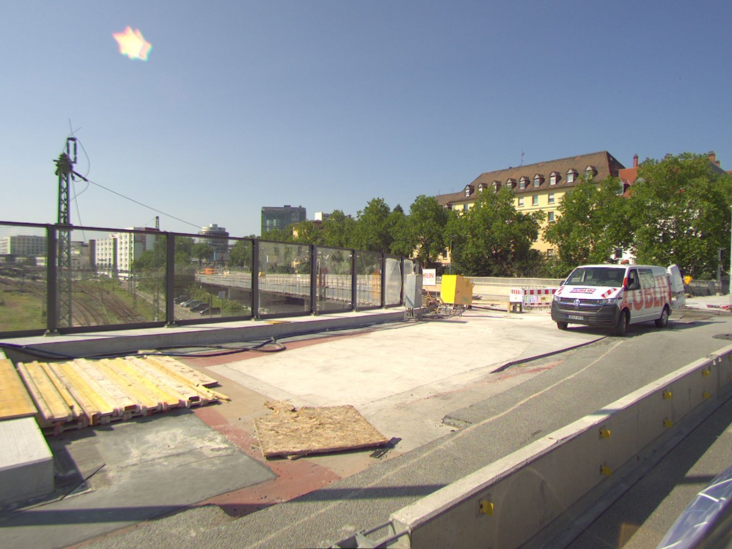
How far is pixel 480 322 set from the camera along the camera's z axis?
1462 cm

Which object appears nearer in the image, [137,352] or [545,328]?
[137,352]

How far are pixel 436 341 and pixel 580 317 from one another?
5.13 m

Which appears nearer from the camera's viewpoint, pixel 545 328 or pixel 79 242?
pixel 79 242

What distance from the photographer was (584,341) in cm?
1121

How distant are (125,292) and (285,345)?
10.3 ft

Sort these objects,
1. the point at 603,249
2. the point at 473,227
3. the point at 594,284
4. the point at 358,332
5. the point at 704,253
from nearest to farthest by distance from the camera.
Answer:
the point at 358,332, the point at 594,284, the point at 704,253, the point at 603,249, the point at 473,227

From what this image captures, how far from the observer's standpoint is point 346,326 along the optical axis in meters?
11.8

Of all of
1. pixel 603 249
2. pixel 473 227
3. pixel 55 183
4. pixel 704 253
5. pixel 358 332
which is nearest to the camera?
pixel 358 332

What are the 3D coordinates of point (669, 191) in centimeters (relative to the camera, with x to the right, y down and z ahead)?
(3661, -971, 5623)

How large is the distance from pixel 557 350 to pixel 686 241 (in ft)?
180

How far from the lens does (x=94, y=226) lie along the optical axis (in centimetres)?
795

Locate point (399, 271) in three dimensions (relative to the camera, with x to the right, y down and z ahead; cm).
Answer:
(124, -8, 1699)

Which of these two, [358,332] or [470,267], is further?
[470,267]

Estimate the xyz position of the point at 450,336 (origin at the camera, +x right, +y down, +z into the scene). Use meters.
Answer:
(2.04, 1.44, 11.12)

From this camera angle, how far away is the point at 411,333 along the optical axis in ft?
37.0

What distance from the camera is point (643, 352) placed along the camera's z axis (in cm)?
896

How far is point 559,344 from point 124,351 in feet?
29.5

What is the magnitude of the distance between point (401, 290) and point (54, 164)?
46.3 feet

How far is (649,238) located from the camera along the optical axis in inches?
2131

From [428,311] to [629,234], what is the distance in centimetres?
5165

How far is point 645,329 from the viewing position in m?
13.9

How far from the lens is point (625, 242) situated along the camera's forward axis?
67059 millimetres
